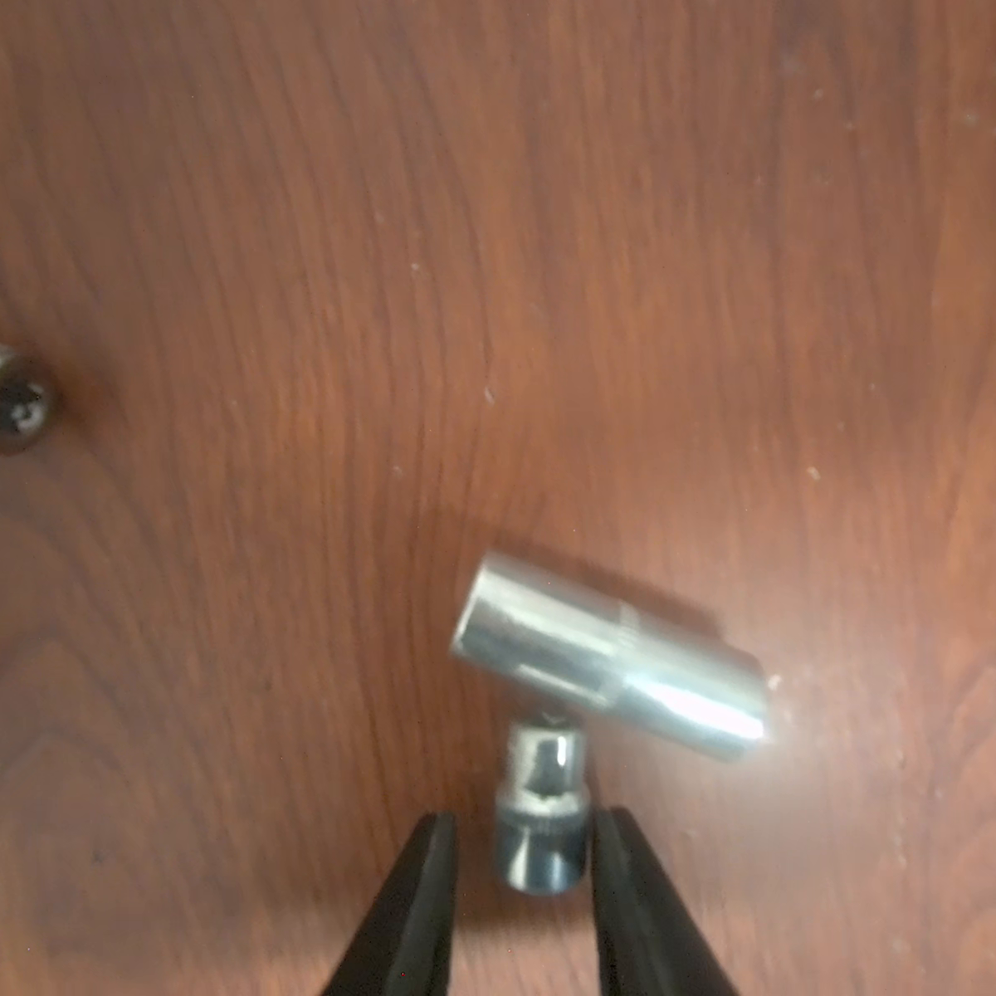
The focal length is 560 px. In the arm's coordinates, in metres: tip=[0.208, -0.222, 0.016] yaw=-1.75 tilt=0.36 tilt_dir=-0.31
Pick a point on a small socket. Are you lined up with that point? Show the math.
Small socket: pixel (542, 810)
Where the gripper would land: (531, 824)
Error right in the picture ≈ 0.001 m
Error up in the picture ≈ 0.003 m
Picture right, in the arm's axes = (cos(yaw), sin(yaw)) = (cos(-1.75), sin(-1.75)) = (-0.178, -0.984)
Picture up, in the arm's axes = (-sin(yaw), cos(yaw)) = (0.984, -0.178)
Move = error right × picture right + error up × picture up = 0.001 × (-0.178, -0.984) + 0.003 × (0.984, -0.178) = (0.003, -0.002) m
New position = tip + move = (0.208, -0.222) + (0.003, -0.002) = (0.211, -0.224) m
Length of the move = √(0.003² + (-0.002)²) = 0.004 m
Lined up (within 0.02 m)? 0.004 < 0.02, so yes
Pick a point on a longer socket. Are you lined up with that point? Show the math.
Longer socket: pixel (606, 665)
Where the gripper would land: (531, 824)
Error right in the picture ≈ 0.011 m
Error up in the picture ≈ 0.027 m
Picture right, in the arm's axes = (cos(yaw), sin(yaw)) = (cos(-1.75), sin(-1.75)) = (-0.178, -0.984)
Picture up, in the arm's axes = (-sin(yaw), cos(yaw)) = (0.984, -0.178)
Move = error right × picture right + error up × picture up = 0.011 × (-0.178, -0.984) + 0.027 × (0.984, -0.178) = (0.025, -0.016) m
New position = tip + move = (0.208, -0.222) + (0.025, -0.016) = (0.233, -0.238) m
Length of the move = √(0.025² + (-0.016)²) = 0.030 m
Lined up (within 0.02 m)? 0.030 ≥ 0.02, so no
